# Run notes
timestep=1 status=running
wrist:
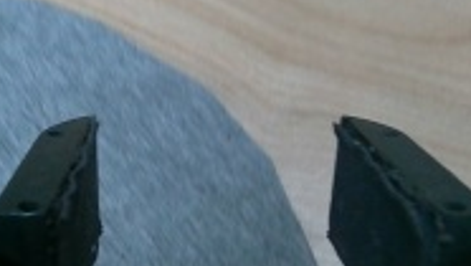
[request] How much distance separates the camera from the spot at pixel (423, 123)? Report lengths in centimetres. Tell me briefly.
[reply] Around 16.2 centimetres.
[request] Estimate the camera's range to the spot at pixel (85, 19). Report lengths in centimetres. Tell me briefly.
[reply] Maybe 15.8 centimetres.
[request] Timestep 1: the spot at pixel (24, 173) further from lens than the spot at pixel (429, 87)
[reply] No
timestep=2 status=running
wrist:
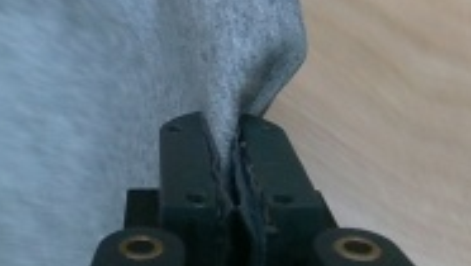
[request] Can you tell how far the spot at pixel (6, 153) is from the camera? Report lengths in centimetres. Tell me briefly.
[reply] Roughly 17.1 centimetres.
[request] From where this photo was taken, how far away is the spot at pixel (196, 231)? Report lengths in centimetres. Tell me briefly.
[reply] 7.8 centimetres.
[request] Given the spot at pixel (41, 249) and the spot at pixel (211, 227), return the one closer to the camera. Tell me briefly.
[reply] Going with the spot at pixel (211, 227).
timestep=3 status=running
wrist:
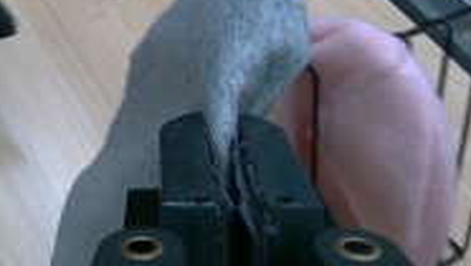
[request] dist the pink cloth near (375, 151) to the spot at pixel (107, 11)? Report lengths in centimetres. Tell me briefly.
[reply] Roughly 33.1 centimetres.
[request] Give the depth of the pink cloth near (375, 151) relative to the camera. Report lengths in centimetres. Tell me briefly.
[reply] Estimated at 26.3 centimetres.
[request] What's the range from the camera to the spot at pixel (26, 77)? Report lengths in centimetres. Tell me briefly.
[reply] Somewhere near 44.2 centimetres.
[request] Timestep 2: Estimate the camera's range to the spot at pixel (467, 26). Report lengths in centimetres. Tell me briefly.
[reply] Looks like 19.6 centimetres.
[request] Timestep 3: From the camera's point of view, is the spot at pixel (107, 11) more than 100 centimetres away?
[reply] No
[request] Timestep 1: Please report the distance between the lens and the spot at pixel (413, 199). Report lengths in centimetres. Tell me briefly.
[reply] Around 7.8 centimetres.
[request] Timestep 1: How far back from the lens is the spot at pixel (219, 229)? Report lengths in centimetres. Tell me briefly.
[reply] About 14.1 centimetres.
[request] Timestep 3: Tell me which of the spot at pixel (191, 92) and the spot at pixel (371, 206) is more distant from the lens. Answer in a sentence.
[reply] The spot at pixel (371, 206) is more distant.
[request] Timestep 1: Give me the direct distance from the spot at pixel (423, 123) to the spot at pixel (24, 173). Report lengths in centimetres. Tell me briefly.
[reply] Somewhere around 11.8 centimetres.
